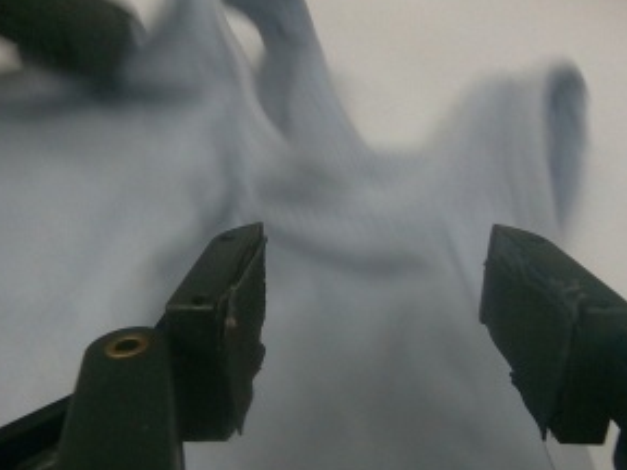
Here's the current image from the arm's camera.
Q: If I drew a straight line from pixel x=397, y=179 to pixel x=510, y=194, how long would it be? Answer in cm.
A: 4.9 cm
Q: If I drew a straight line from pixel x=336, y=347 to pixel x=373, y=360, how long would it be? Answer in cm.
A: 1.4 cm
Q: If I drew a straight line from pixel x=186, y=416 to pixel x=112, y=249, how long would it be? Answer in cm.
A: 13.9 cm
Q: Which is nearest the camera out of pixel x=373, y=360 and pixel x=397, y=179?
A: Pixel x=373, y=360
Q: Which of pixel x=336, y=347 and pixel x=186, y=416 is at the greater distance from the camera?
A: Pixel x=336, y=347
